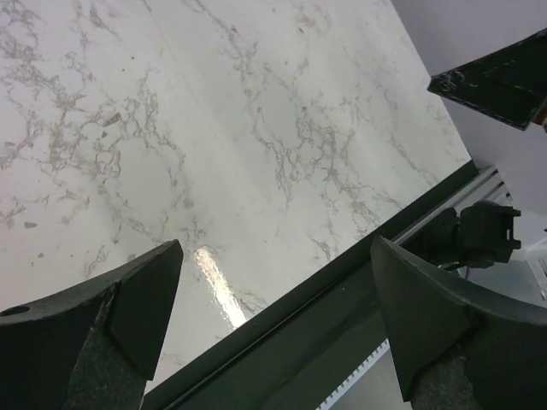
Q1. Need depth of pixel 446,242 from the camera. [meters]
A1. Roughly 0.538 m.

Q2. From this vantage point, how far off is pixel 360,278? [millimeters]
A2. Roughly 517 mm.

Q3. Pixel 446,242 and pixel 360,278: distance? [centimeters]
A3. Roughly 15.6 cm.

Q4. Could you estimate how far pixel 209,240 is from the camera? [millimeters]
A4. Roughly 427 mm.

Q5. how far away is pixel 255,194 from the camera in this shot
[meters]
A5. Roughly 0.469 m.

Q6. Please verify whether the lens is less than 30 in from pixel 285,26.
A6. Yes.

